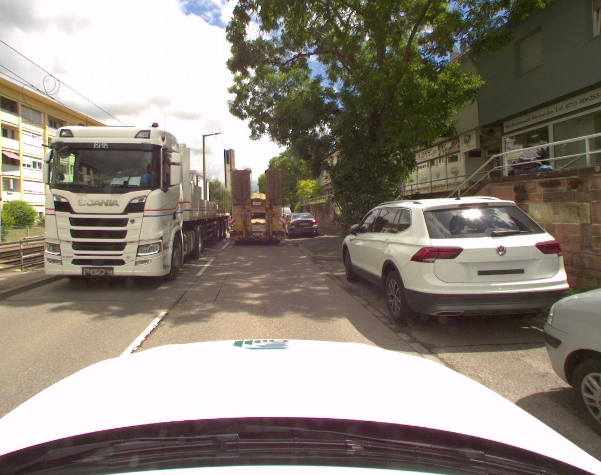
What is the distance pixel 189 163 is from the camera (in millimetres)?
9411

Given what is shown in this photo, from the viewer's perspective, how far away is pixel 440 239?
4225 millimetres

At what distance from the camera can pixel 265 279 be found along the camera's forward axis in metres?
7.80

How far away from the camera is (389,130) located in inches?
466

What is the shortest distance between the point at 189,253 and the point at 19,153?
34264 millimetres

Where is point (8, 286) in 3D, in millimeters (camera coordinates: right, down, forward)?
(-5950, 1019, 6323)

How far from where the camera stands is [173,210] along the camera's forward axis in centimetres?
749

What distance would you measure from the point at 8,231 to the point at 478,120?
2664cm

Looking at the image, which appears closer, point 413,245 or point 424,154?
point 413,245

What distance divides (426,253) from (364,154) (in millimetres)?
9828

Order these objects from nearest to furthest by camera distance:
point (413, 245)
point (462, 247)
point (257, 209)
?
point (462, 247) → point (413, 245) → point (257, 209)

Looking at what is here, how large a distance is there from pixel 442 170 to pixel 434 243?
15511mm

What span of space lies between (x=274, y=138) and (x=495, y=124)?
882 cm

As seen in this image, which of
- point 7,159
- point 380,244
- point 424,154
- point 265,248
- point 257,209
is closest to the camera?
point 380,244

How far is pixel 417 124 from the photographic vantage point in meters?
11.3

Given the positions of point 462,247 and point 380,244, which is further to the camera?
point 380,244

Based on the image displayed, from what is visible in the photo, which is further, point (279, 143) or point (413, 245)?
point (279, 143)

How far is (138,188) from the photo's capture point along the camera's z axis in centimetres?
652

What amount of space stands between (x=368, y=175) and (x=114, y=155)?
8997 millimetres

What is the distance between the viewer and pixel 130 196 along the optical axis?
650 cm

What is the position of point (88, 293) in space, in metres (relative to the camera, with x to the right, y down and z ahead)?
(-4.16, 1.10, 6.29)

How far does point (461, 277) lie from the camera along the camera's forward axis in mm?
4183

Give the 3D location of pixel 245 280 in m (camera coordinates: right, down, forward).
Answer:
(-1.25, 0.96, 7.64)
